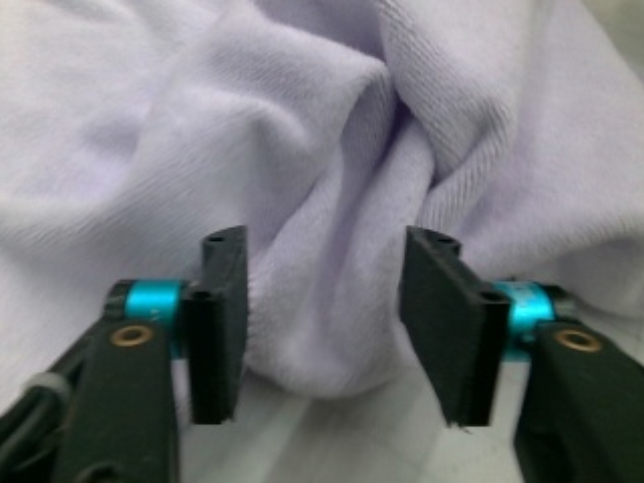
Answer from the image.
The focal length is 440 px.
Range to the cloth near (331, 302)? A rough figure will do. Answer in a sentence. The distance from the camera to the cloth near (331, 302) is 11 cm.
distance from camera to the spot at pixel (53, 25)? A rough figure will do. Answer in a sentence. The distance from the camera to the spot at pixel (53, 25) is 20 cm.
